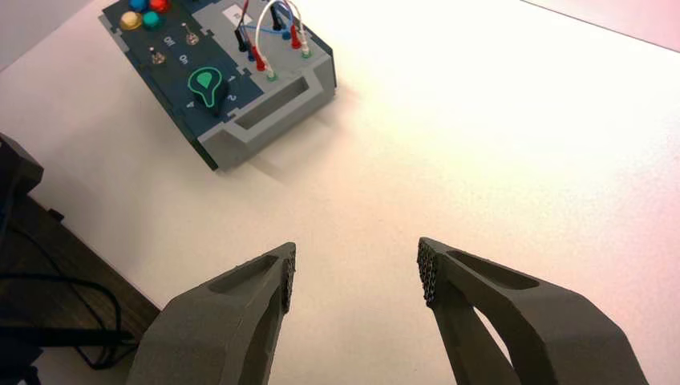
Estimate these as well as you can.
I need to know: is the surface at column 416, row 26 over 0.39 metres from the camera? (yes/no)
yes

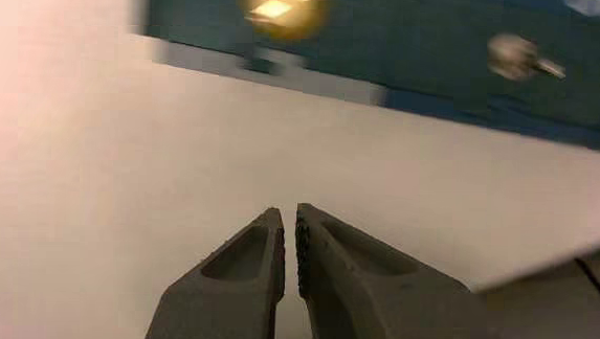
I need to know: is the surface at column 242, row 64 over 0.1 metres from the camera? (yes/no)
yes

